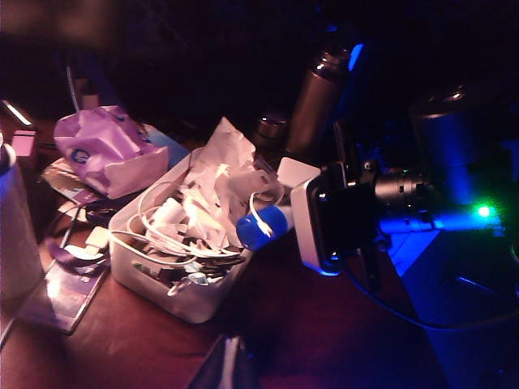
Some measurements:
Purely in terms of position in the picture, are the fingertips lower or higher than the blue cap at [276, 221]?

The fingertips are lower in the picture.

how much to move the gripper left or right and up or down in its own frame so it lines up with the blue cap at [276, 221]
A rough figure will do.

You'd move 2 cm right and 12 cm down.

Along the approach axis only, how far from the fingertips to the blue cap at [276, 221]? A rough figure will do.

Looks like 25 cm.

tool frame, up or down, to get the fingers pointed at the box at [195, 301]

It's down.

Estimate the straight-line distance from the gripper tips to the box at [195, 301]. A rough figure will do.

Looks like 33 cm.

